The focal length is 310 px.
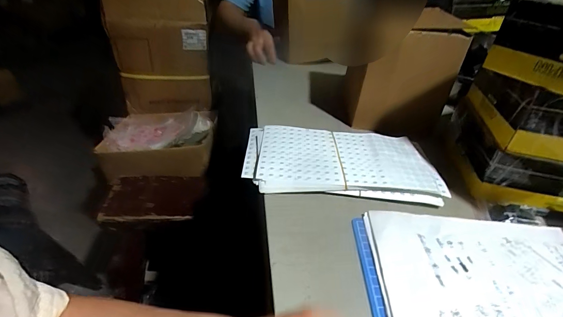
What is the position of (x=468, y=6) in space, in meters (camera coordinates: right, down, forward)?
(0.400, -0.324, 0.659)

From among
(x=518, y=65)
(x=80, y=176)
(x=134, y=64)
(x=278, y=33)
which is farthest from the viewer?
(x=80, y=176)

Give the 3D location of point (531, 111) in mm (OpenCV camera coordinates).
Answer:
(264, -49, 325)

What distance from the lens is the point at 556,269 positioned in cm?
30.7

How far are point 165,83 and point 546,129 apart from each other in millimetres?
982

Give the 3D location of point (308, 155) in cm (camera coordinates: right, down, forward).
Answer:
(3.5, -0.4, 40.7)

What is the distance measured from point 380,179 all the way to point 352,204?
50mm

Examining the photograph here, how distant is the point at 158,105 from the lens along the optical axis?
1.046 meters

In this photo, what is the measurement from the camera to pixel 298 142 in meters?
0.431

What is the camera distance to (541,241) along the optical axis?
1.096 feet

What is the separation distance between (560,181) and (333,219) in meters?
0.272

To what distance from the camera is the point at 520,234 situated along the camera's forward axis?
1.119ft

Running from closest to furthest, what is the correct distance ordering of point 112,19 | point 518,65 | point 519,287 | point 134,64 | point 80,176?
point 519,287, point 518,65, point 112,19, point 134,64, point 80,176

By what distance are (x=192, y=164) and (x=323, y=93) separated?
0.407 meters

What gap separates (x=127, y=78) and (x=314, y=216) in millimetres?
887

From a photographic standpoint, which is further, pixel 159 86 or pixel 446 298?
pixel 159 86

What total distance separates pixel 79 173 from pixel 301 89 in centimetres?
158.9

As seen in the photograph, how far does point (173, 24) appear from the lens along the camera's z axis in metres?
0.924

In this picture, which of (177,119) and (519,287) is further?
(177,119)

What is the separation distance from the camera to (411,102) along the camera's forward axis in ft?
1.632

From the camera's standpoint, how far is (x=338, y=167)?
398mm

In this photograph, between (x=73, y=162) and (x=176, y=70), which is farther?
(x=73, y=162)

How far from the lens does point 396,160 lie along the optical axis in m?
0.417
